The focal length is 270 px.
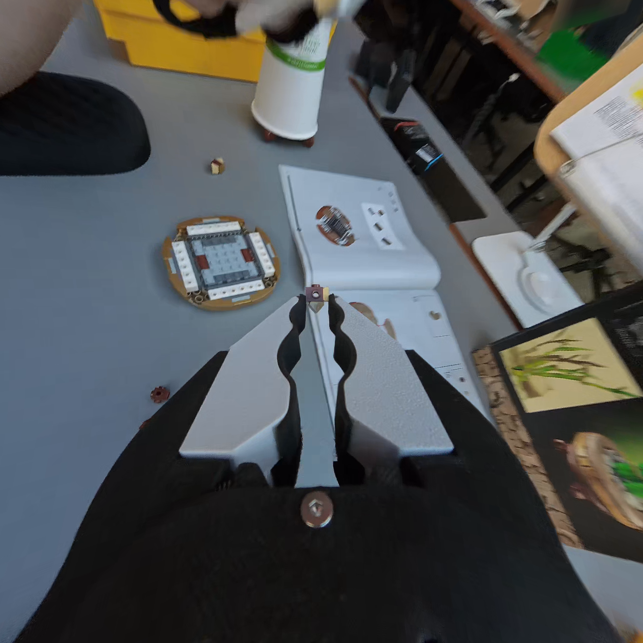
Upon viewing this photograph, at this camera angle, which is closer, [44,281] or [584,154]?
[44,281]

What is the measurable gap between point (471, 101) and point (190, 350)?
2482 mm

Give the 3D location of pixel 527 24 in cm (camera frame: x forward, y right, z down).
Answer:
(144.2, 110.2, -158.5)

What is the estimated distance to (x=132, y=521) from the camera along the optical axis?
52 mm

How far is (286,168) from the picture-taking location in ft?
1.169

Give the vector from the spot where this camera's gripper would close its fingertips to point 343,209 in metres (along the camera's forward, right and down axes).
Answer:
(0.205, 0.030, -0.136)

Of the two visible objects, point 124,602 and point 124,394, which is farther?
point 124,394

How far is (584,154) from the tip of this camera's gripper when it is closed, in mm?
350

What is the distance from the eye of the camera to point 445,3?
1.540 meters

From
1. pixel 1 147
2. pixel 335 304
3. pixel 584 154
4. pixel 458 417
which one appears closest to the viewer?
pixel 458 417

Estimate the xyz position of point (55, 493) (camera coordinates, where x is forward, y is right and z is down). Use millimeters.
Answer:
(165, -163, 105)

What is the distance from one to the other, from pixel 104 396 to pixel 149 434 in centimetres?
17.0

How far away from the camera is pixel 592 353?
0.222 m

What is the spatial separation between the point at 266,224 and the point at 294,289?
88 mm

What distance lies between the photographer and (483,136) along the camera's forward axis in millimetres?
2471

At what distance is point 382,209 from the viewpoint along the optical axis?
0.385 metres

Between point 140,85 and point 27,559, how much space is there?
18.43 inches

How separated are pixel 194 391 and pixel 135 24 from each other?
0.467 metres

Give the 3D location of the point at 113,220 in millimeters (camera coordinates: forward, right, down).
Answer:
(250, -193, -93)

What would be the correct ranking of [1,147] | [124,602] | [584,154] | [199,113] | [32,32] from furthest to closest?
[199,113] → [584,154] → [1,147] → [32,32] → [124,602]

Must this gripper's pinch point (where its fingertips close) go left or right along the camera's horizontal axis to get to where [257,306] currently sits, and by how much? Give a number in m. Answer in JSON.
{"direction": "left", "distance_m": 0.061}

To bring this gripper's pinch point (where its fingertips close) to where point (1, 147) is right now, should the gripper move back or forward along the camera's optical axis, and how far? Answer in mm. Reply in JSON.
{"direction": "forward", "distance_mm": 73}

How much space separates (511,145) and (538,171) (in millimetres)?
351

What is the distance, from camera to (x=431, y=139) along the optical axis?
531 millimetres

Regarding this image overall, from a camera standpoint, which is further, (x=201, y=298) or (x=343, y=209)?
(x=343, y=209)

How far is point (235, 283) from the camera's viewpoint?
0.244m

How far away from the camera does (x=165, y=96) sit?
341 mm
